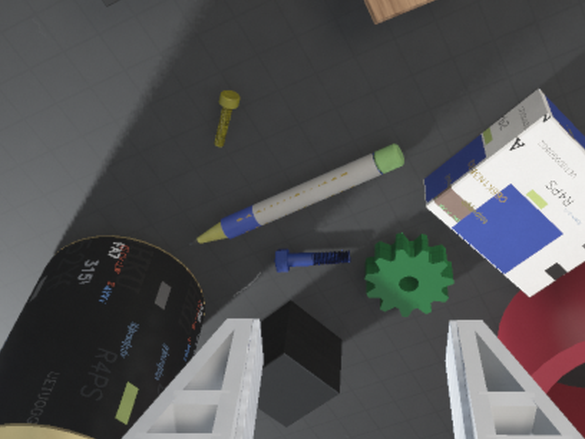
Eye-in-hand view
Input: Along the viewing direction, how far away is the box @ (534, 195)? Answer in mm. Just the number.
Output: 295
Input: Compare the point at (442, 380) with the pen @ (306, 194): which one is closer to the camera?
Output: pen @ (306, 194)
Input: how far away is the bolt @ (227, 105) from the camera in this shot
Answer in mm. Just the number.
Output: 299
Input: Can you tell how far the gear @ (409, 274) is from the camera? Answer in mm. Just the number.
Output: 335
Input: How far away does the point at (241, 114) sit from the point where this was shot? Answer in mm. Just the number.
Output: 310
Input: what depth is the point at (535, 225) at
Answer in mm. Just the number.
Output: 303
Input: Give me the range from the camera to the point at (124, 59). Answer in mm. Just the number.
Output: 301
Input: Determine whether the point at (287, 205) is positioned at a distance of less than 410 mm from the camera. True or false?
Output: true
